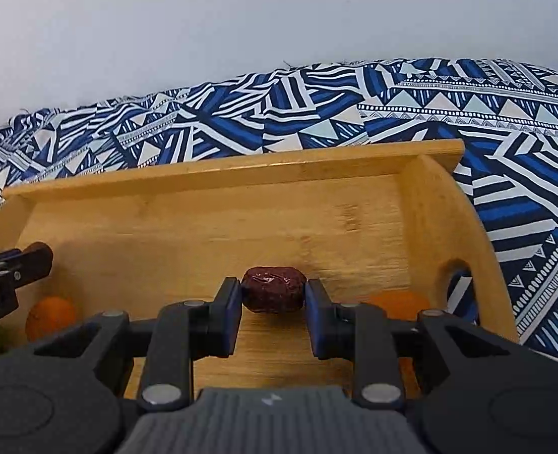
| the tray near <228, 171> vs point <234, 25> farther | point <234, 25> |
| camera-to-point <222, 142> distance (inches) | 12 |
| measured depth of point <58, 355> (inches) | 3 |
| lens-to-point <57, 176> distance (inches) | 13 |
